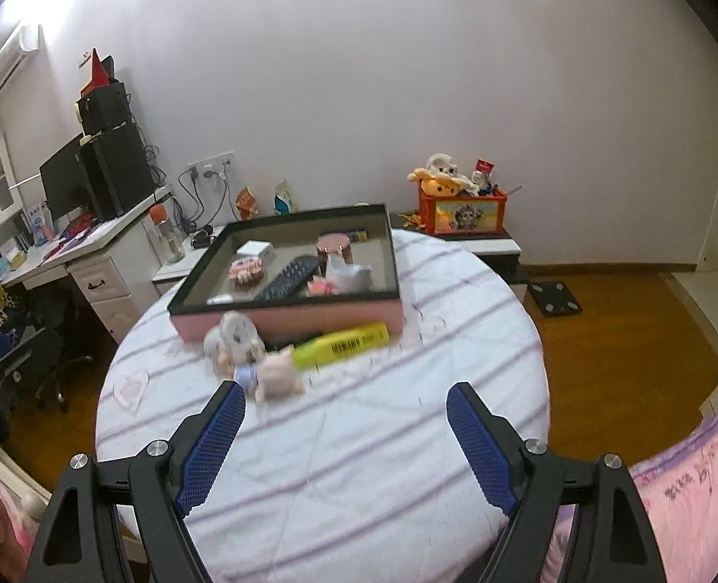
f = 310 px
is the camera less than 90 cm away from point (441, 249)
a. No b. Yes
b
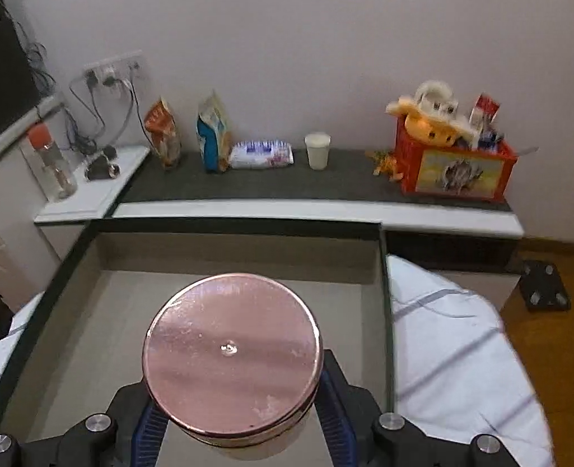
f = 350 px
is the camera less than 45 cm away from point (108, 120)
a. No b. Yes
a
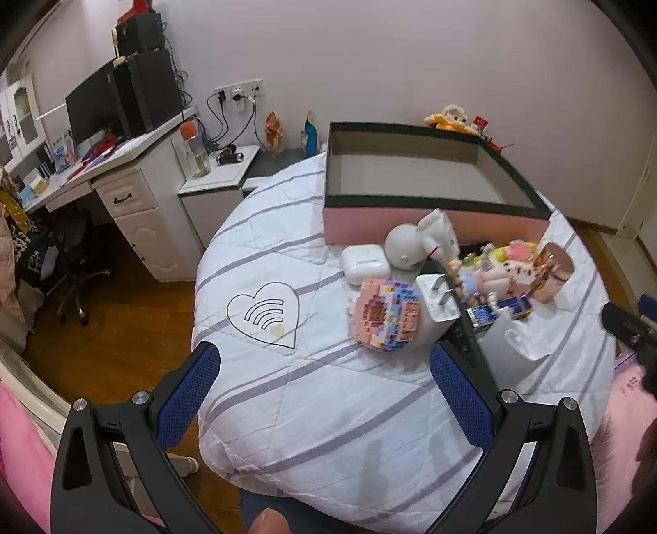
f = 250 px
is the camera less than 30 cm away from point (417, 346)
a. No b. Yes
b
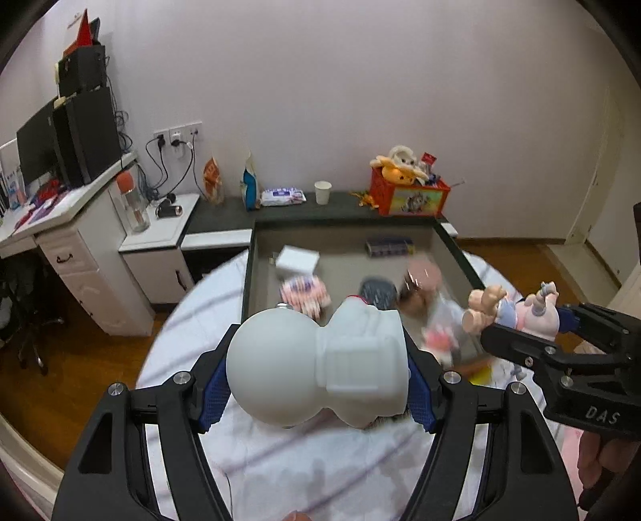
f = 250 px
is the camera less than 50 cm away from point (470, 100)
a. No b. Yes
a
